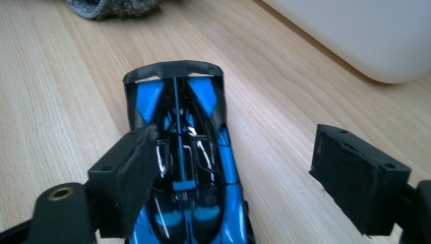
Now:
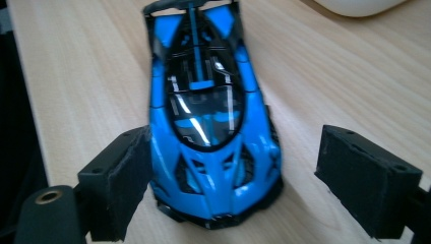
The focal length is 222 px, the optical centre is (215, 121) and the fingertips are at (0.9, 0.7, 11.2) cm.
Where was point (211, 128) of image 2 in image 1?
[191, 227]
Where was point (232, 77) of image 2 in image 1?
[213, 174]
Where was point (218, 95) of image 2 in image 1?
[199, 192]
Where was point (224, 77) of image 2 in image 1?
[206, 174]
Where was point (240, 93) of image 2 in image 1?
[220, 185]
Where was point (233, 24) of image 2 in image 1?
[216, 104]
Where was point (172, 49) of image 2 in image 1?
[153, 123]
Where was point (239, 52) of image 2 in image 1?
[221, 134]
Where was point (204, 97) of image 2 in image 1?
[186, 195]
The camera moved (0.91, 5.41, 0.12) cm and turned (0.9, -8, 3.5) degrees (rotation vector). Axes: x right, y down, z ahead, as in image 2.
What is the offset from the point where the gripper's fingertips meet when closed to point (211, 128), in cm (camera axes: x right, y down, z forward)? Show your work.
Same point in image 1: (191, 227)
Lens distortion: small
Corrected for the turn = (191, 227) rotated by (-0.9, 8, -3.5) degrees = (229, 231)
Parallax in y = 231 − 128 = 103 px
Pixels from centre = 231 − 121 = 110 px
Depth = (focal length × move down − pixels from centre × move ahead) ÷ parallax = (222 × 5.41 − 110 × 0.12) ÷ 103 = (1201.02 − 13.2) ÷ 103 = 1187.82 ÷ 103 = 11.5 cm
Right of the camera = (x − centre x) × depth ÷ focal length = (211 − 215) × 11.5 ÷ 222 = -0.2 cm
Down from the camera = (y − centre y) × depth ÷ focal length = (128 − 121) × 11.5 ÷ 222 = 0.4 cm
Offset = (right, down, depth) − fingertips = (-0.2, 0.4, 11.5) − (0.9, 0.7, 11.2) = (-1.1, -0.3, 0.3) cm
If I closed now, would that point be between the fingertips? yes
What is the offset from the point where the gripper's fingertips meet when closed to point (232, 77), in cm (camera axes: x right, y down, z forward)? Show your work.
Same point in image 1: (213, 174)
Lens distortion: small
Corrected for the turn = (213, 174) rotated by (-0.9, 8, -3.5) degrees = (248, 177)
Parallax in y = 177 − 77 = 100 px
Pixels from centre = 177 − 121 = 56 px
Depth = (focal length × move down − pixels from centre × move ahead) ÷ parallax = (222 × 5.41 − 56 × 0.12) ÷ 100 = (1201.02 − 6.72) ÷ 100 = 1194.3 ÷ 100 = 11.9 cm
Right of the camera = (x − centre x) × depth ÷ focal length = (232 − 215) × 11.9 ÷ 222 = 0.9 cm
Down from the camera = (y − centre y) × depth ÷ focal length = (77 − 121) × 11.9 ÷ 222 = -2.4 cm
Offset = (right, down, depth) − fingertips = (0.9, -2.4, 11.9) − (0.9, 0.7, 11.2) = (0.0, -3.1, 0.7) cm
If I closed now, would that point be between the fingertips? no
